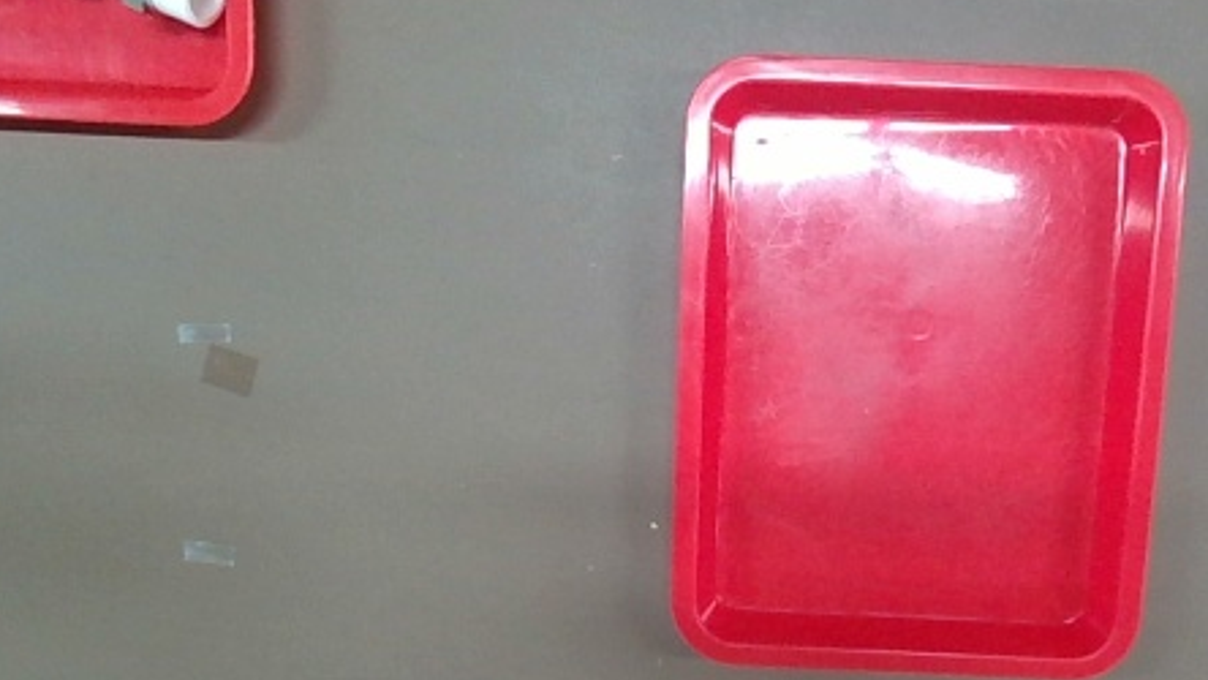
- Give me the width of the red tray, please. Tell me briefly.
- Roughly 26.1 cm.
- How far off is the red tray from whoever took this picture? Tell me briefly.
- Close to 59.9 cm.
